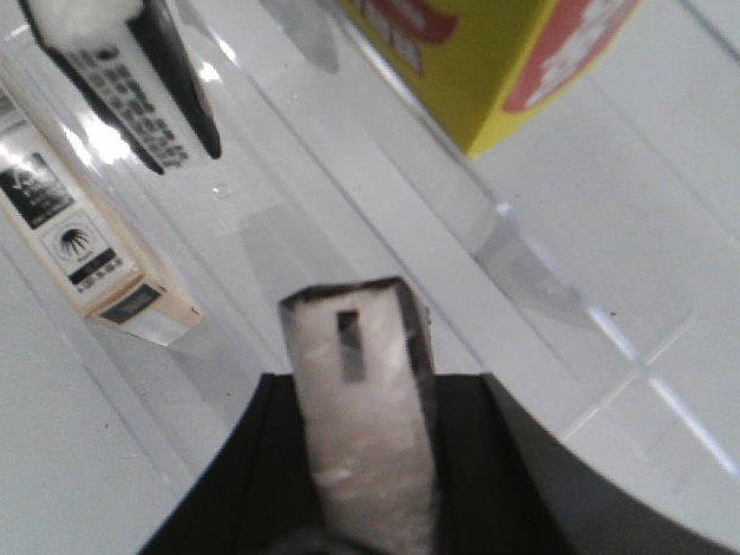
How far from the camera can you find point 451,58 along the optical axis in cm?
10.2

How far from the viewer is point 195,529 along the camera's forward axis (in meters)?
0.08

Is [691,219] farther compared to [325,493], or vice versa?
[691,219]

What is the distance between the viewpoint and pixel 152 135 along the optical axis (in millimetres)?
169

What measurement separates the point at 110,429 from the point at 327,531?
0.20 meters

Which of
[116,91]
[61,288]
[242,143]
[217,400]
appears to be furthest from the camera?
[242,143]

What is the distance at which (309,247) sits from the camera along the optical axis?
272mm

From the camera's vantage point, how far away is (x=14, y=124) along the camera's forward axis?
0.18 m

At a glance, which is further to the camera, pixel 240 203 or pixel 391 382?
pixel 240 203

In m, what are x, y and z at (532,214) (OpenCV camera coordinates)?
(0.080, -0.031, 0.285)

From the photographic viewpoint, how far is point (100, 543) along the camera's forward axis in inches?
9.49

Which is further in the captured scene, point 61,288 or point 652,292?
point 652,292

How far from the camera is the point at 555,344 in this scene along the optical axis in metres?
0.27

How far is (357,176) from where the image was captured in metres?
0.28

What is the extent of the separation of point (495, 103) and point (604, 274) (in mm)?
202

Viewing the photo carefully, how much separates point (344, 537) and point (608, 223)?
0.795ft

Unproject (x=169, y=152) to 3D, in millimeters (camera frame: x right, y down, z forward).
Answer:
(-63, -39, 182)

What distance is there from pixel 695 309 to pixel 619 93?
0.381ft

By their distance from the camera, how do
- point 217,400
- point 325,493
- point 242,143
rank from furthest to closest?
point 242,143, point 217,400, point 325,493

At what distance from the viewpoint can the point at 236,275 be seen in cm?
26.6

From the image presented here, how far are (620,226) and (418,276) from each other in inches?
4.08

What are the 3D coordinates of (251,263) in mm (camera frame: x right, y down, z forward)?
(-54, -6, 267)

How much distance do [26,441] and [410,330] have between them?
0.734 feet
